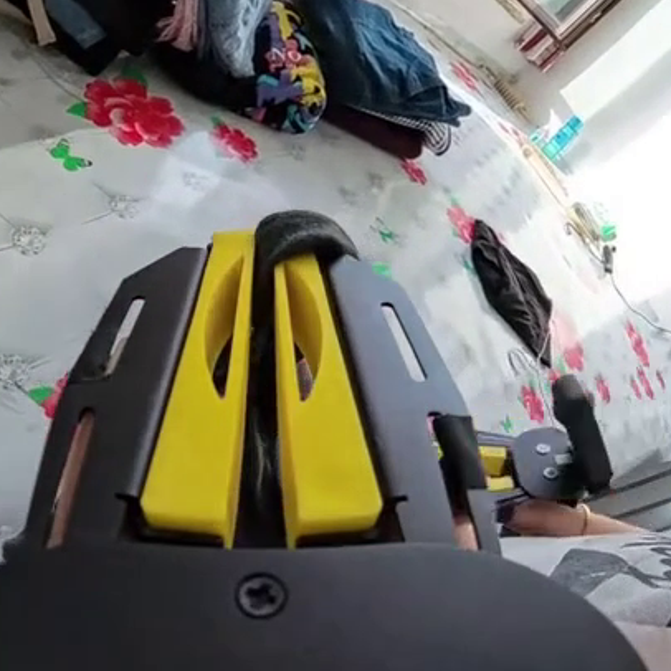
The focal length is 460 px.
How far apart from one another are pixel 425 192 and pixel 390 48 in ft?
1.090

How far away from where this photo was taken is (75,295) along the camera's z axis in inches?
16.22

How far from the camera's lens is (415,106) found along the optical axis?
82.3 cm

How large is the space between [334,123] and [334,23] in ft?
0.707

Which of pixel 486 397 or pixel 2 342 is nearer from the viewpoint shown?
pixel 2 342

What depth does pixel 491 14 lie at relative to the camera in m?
1.989

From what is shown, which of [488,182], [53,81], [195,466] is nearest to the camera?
[195,466]

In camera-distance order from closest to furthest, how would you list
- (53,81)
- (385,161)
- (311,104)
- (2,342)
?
(2,342), (53,81), (311,104), (385,161)

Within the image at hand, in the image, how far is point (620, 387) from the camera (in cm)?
130.4

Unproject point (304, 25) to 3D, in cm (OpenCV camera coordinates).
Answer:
(-4.4, -56.7, 73.0)

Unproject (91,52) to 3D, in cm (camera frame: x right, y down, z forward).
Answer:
(-33.8, -38.7, 50.5)

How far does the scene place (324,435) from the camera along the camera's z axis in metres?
0.078

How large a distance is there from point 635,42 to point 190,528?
2.713m

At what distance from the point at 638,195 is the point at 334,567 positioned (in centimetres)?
242.0

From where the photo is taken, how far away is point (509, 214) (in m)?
1.327

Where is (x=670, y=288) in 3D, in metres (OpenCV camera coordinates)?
(1.504, -0.132, 1.807)

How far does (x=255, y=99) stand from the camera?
26.78 inches

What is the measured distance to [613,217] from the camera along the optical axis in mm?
1998

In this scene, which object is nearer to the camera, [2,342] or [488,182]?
[2,342]

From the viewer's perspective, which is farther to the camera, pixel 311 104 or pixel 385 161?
pixel 385 161

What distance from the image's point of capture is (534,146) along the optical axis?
77.66 inches

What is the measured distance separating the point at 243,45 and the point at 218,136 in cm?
15.5

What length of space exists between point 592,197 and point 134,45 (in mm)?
2184
